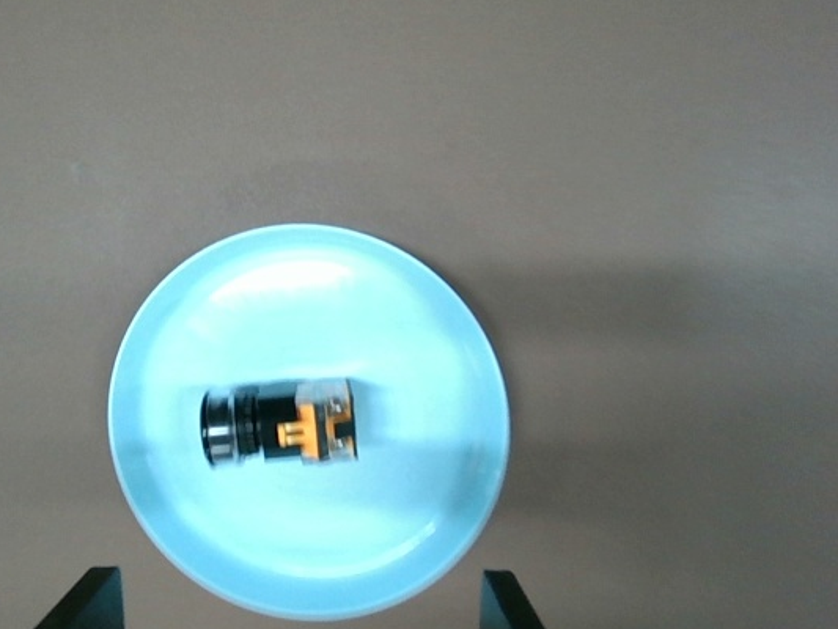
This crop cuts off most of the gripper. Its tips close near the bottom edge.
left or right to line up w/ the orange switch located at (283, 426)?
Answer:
Easy: left.
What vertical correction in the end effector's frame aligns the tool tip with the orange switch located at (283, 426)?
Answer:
The gripper should go 3.1 centimeters up.
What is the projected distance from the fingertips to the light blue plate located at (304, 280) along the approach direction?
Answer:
Roughly 11.8 centimeters ahead of the tips.
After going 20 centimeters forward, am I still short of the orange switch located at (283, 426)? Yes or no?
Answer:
no
